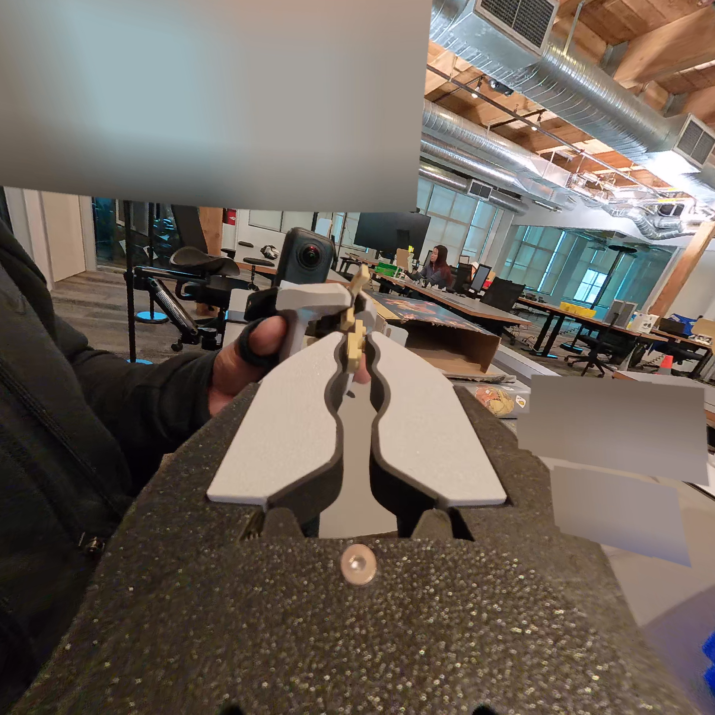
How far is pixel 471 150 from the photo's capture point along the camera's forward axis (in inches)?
186.75

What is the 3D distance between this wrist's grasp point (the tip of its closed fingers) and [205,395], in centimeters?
17.5

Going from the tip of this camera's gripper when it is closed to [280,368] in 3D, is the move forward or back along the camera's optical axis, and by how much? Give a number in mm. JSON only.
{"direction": "back", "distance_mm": 43}

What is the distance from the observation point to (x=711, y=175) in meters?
3.610

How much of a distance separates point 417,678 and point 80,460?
218 millimetres

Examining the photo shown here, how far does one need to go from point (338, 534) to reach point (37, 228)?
367.8cm

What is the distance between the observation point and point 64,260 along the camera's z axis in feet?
9.872

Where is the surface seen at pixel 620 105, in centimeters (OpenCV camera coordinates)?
(248.2, -238.4, 283.4)

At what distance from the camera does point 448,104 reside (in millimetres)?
4572

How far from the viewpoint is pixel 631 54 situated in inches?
120.16

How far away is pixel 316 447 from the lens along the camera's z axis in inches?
2.93

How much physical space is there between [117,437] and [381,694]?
0.296 meters

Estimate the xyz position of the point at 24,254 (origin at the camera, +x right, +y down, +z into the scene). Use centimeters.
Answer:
(-24.2, -7.5, 21.8)

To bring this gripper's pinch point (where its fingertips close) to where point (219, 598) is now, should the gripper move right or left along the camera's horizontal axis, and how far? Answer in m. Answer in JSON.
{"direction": "left", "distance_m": 0.021}

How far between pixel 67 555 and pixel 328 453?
0.564 feet

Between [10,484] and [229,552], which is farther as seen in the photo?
[10,484]

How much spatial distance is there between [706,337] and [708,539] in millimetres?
6239

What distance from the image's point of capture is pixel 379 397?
0.098 m

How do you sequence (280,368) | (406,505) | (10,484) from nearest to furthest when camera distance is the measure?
(406,505) < (280,368) < (10,484)

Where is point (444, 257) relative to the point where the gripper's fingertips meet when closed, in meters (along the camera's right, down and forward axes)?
(1.131, -1.292, 3.775)

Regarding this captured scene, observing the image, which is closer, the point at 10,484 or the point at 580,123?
the point at 10,484

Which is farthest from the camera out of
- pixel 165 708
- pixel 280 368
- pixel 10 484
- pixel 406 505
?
pixel 10 484

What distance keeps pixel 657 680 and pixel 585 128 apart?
462.8cm

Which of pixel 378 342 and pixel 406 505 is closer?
pixel 406 505

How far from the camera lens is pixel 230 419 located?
8.2 cm

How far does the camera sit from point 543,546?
5.6 centimetres

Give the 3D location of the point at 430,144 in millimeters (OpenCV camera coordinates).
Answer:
(1184, -3445, 4856)
